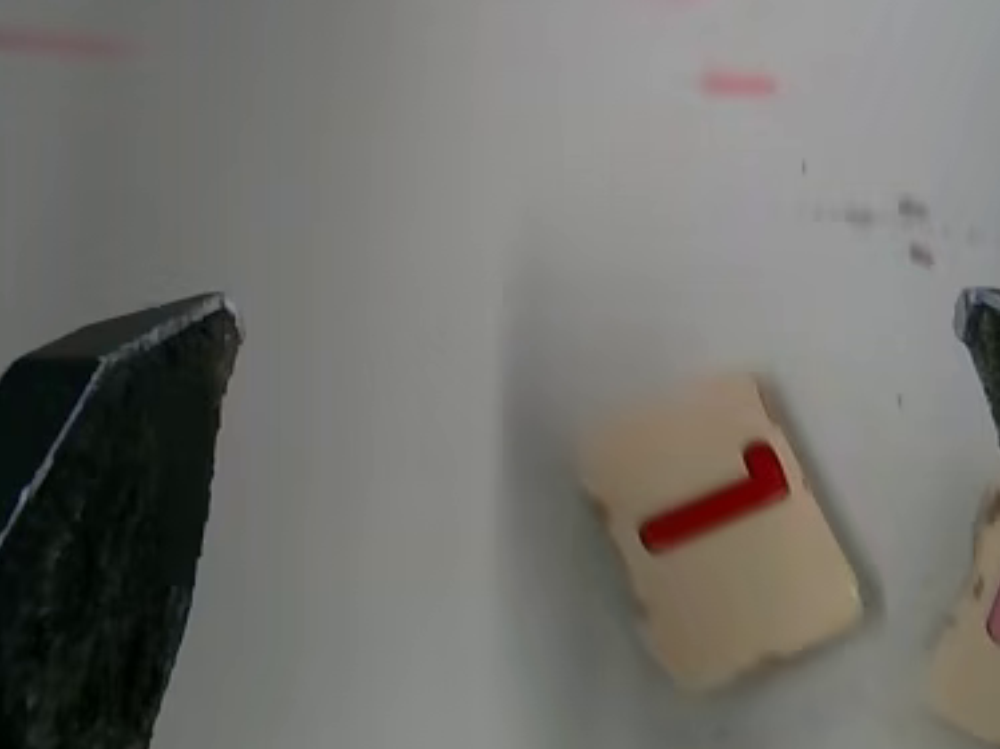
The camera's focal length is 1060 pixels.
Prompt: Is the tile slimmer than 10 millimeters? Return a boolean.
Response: False

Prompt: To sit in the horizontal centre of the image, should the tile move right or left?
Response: left

